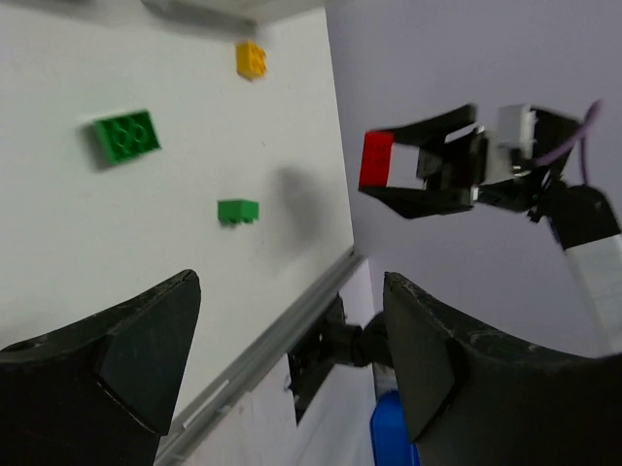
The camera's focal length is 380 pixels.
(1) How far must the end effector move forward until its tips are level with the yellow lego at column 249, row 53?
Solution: 0.348 m.
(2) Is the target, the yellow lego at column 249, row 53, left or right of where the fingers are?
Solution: Left.
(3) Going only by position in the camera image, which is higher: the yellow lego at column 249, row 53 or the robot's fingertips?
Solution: The yellow lego at column 249, row 53.
